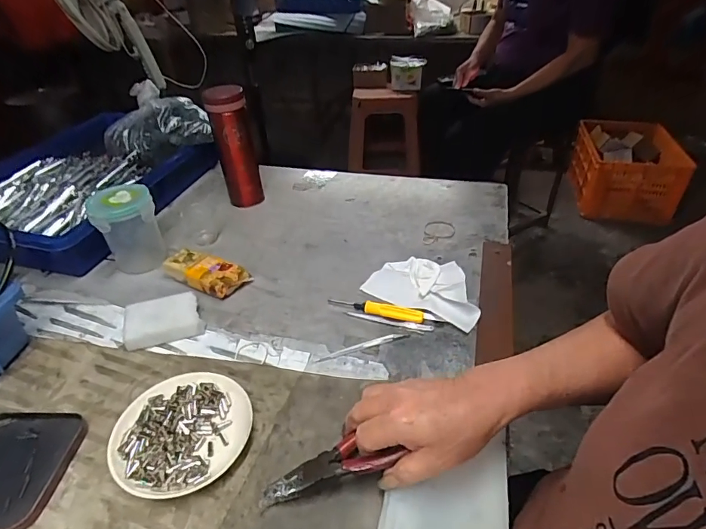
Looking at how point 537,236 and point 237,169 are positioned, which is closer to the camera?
point 237,169

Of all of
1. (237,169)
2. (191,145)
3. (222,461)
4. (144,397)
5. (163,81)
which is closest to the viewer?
(222,461)

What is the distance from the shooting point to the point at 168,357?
466 millimetres

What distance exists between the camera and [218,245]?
63.8 centimetres

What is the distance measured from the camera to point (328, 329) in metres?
0.494

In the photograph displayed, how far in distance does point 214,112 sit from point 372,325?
0.385 meters

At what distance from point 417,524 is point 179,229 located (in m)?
0.510

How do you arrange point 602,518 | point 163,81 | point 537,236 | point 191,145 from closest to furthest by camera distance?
1. point 602,518
2. point 191,145
3. point 537,236
4. point 163,81

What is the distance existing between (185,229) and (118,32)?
1.366 meters

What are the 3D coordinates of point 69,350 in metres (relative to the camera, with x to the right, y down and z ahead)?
(-0.318, 0.097, 0.480)

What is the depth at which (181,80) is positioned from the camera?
1.904 metres

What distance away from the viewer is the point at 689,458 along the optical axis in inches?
7.84

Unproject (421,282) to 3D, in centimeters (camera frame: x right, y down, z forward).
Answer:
(8.4, 2.3, 52.8)

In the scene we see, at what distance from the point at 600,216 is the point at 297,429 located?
159.9 centimetres

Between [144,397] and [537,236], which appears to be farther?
[537,236]

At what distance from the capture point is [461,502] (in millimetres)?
325

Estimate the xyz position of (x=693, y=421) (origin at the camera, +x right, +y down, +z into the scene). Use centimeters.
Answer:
(16.2, 7.5, 20.4)

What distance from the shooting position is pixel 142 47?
1666 millimetres

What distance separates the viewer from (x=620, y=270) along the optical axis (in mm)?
337

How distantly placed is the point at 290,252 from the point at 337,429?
0.296m

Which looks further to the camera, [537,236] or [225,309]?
[537,236]

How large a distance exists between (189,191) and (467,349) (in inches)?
22.44

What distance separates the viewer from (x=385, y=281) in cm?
55.2
